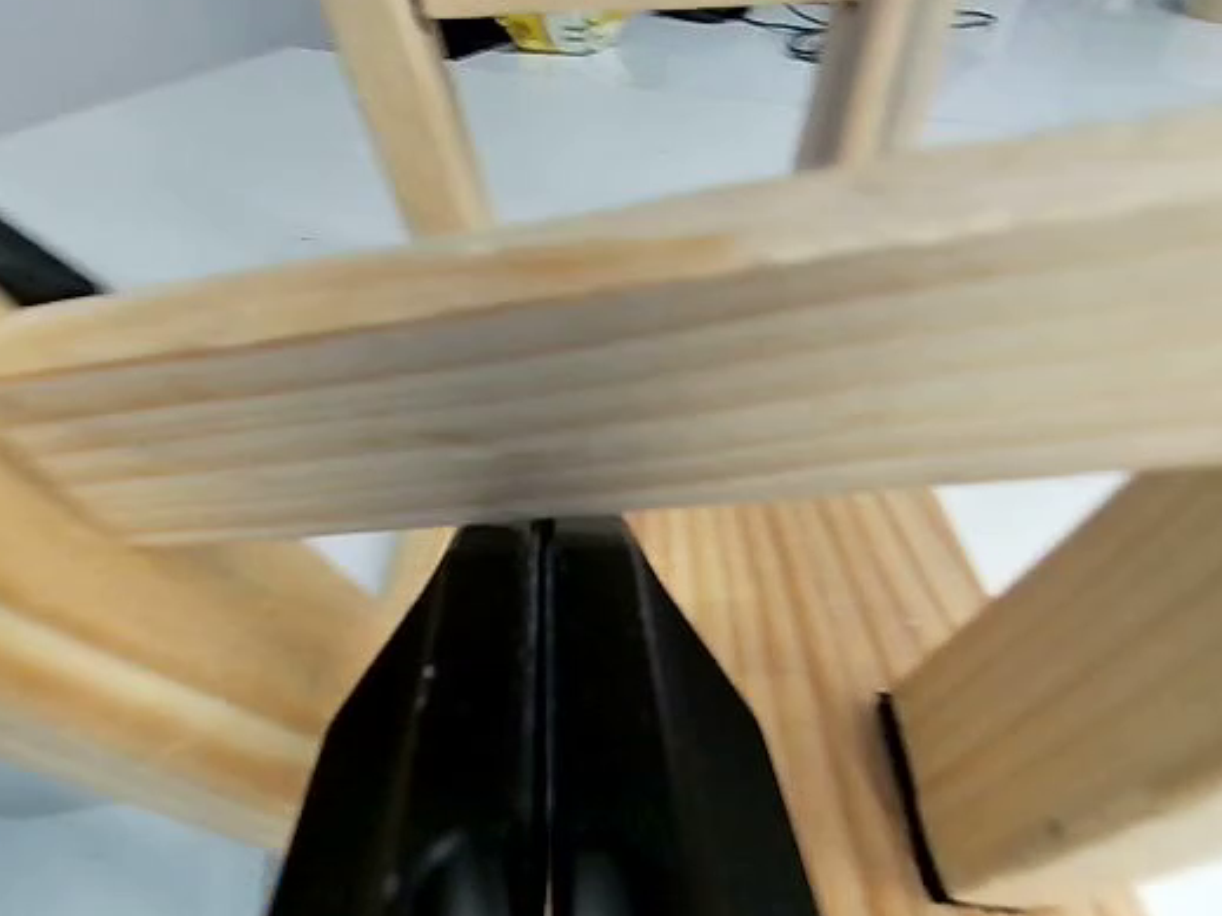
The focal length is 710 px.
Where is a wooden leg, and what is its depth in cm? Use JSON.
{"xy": [1126, 726], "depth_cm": 7.7}
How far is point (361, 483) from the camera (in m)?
0.08
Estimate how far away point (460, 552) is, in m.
0.08
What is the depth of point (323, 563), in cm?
14.1
